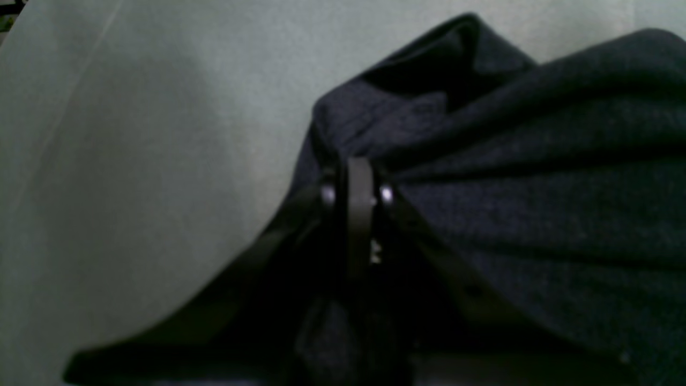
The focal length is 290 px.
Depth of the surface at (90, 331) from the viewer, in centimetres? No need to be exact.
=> 12cm
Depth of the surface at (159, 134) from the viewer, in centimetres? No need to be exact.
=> 14cm
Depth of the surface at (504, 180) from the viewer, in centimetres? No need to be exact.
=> 12cm
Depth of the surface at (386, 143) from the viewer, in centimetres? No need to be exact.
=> 12cm
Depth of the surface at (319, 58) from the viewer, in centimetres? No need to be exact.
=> 14cm
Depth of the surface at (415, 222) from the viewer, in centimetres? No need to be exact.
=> 9cm
